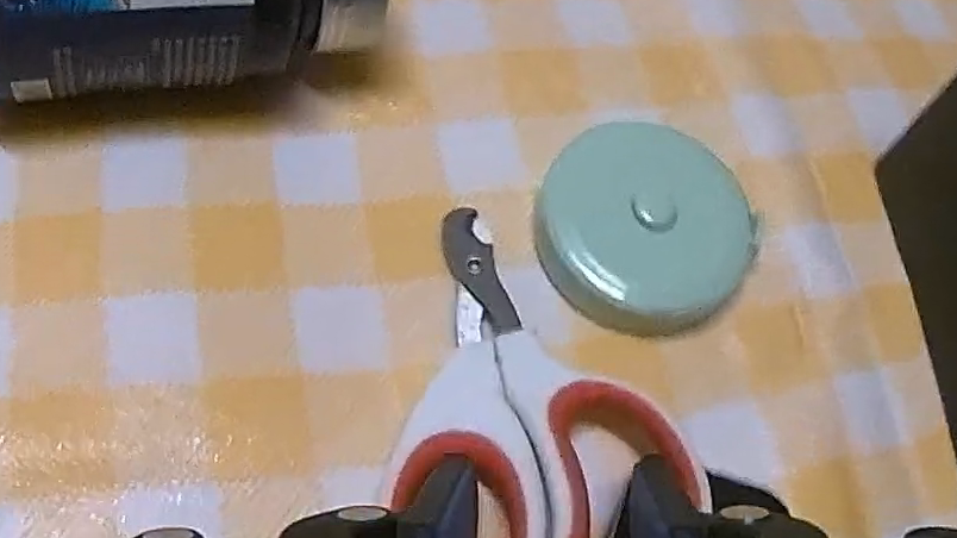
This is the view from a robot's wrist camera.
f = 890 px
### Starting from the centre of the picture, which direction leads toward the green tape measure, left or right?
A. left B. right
B. right

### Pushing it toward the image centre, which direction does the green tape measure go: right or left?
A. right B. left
B. left

